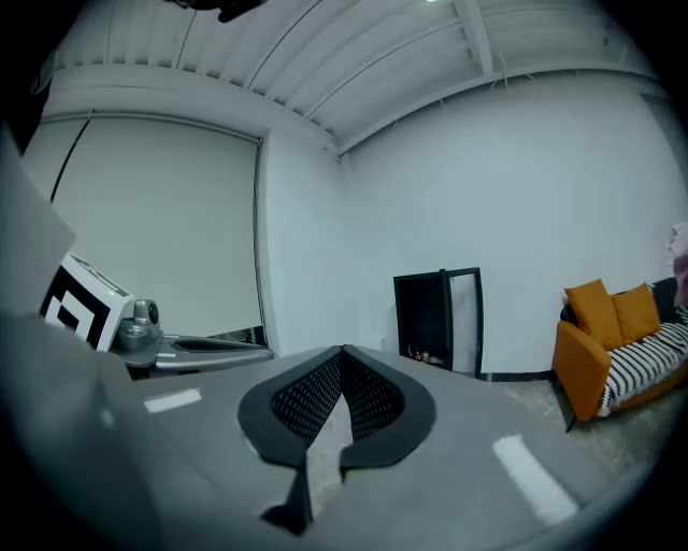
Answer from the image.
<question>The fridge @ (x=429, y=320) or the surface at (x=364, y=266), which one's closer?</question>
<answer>fridge @ (x=429, y=320)</answer>
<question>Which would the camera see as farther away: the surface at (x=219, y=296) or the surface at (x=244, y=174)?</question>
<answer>surface at (x=244, y=174)</answer>
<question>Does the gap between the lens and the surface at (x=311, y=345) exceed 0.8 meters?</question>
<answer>yes</answer>
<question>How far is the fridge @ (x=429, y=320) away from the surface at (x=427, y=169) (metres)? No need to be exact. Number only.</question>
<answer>1.4</answer>
